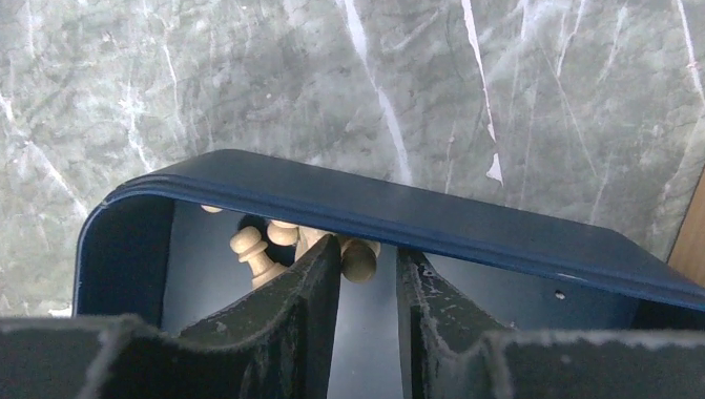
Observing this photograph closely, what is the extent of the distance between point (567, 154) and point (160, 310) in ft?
0.547

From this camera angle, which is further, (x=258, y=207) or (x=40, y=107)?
(x=40, y=107)

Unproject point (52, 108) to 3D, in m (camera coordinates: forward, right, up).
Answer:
(0.173, -0.110, 0.033)

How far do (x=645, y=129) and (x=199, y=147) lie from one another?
165 millimetres

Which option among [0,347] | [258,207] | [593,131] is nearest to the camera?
[0,347]

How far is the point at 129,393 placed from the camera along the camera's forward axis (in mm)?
37

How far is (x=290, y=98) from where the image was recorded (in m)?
0.165

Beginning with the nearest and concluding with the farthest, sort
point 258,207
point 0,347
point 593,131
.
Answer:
point 0,347 → point 258,207 → point 593,131

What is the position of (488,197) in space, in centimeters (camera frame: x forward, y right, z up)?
(16.8, 5.1, 0.1)

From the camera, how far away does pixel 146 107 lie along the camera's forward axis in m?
0.170

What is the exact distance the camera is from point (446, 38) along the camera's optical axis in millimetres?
156

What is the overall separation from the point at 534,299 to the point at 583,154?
5.9cm

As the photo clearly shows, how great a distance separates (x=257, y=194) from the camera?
119 mm

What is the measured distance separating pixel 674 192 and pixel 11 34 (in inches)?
9.79

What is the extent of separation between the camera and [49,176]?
18.0cm

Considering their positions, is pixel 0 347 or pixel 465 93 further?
pixel 465 93

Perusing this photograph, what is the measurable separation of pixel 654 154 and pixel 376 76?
4.19 inches

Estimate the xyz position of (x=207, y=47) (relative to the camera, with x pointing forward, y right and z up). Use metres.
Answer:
(0.163, -0.051, 0.054)

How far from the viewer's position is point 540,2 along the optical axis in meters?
0.150

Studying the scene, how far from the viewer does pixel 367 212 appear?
0.406 feet

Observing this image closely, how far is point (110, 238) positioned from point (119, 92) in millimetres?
66

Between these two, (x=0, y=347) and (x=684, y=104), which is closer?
(x=0, y=347)

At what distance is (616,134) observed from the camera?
0.158 meters
